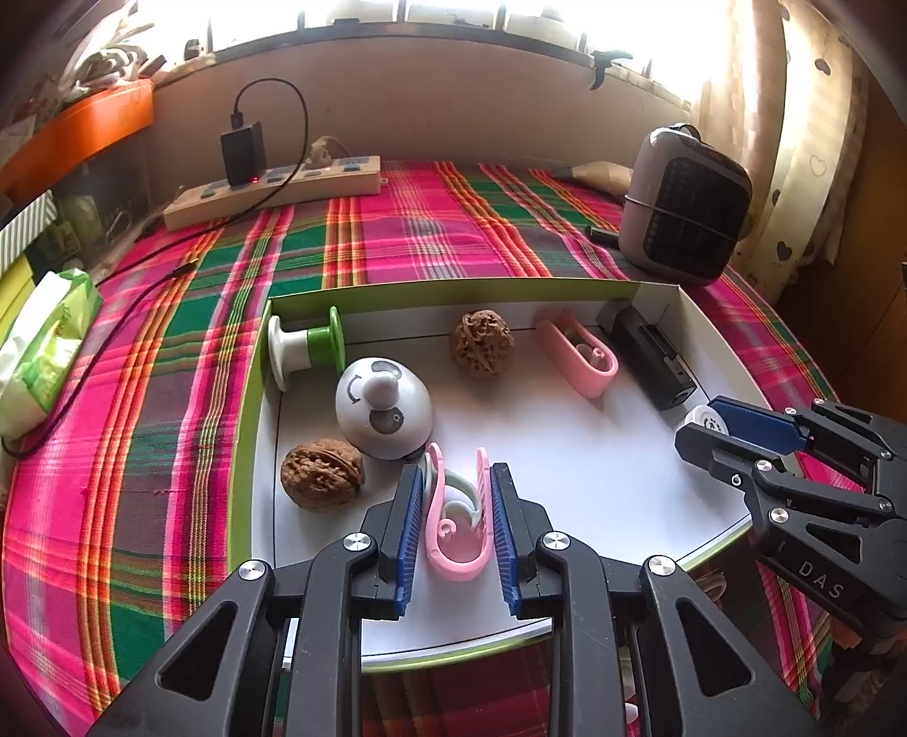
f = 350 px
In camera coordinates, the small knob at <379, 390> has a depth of 0.126 m.
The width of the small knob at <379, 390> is 0.013 m.
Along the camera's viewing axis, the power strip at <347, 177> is 0.289 m out.
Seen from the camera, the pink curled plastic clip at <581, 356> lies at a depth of 0.157 m.
